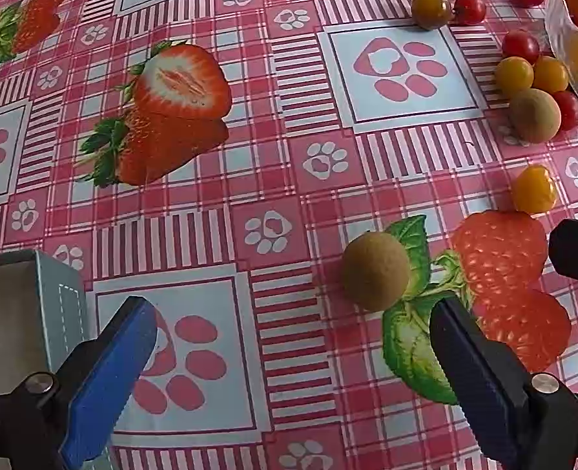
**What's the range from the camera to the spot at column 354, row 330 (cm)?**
14.9

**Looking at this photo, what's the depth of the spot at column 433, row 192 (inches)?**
6.4

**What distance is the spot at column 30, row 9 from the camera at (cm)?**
23.3

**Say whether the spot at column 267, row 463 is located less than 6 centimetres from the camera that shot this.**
no

